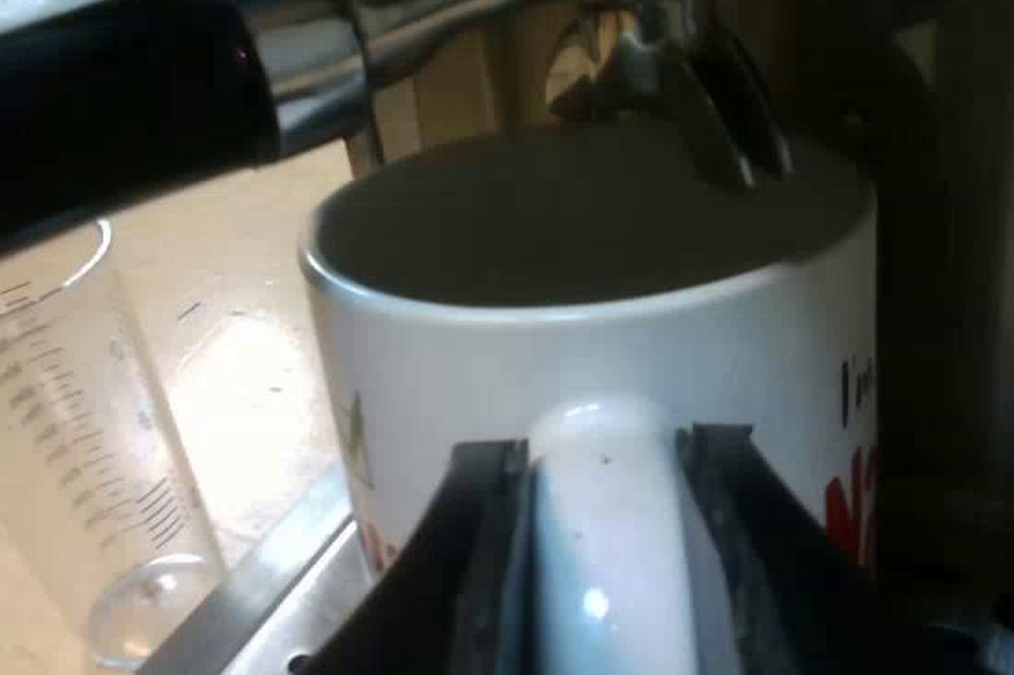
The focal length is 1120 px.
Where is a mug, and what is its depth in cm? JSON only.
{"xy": [590, 296], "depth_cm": 13.0}
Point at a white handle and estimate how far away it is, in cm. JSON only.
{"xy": [594, 517], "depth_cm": 10.3}
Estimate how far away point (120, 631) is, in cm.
29.1
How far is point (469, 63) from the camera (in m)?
0.223
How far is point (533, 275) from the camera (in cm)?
13.8
